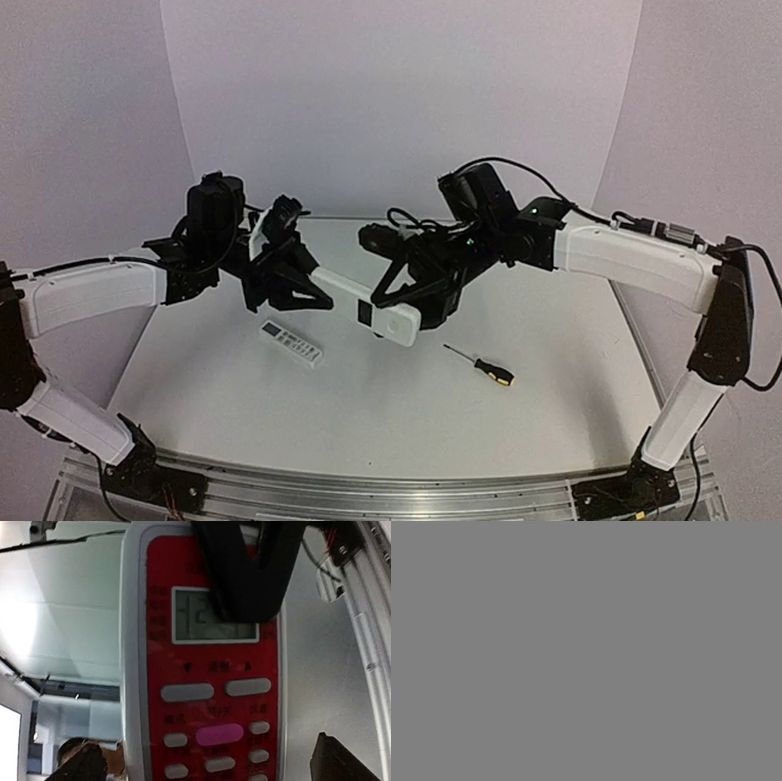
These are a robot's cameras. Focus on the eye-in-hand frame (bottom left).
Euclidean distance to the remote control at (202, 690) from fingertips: 35 mm
